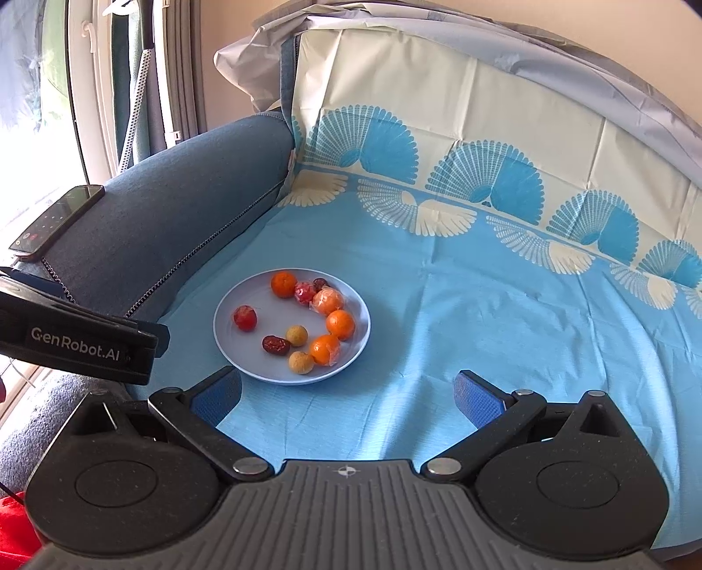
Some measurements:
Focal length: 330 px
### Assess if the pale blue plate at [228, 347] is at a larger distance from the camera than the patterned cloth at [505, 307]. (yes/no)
No.

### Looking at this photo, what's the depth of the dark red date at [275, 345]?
0.378 m.

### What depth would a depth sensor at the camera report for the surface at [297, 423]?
0.326 m.

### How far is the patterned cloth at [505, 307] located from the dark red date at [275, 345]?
0.351 m.

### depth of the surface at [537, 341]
0.430 m.

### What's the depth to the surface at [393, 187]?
0.711 m.

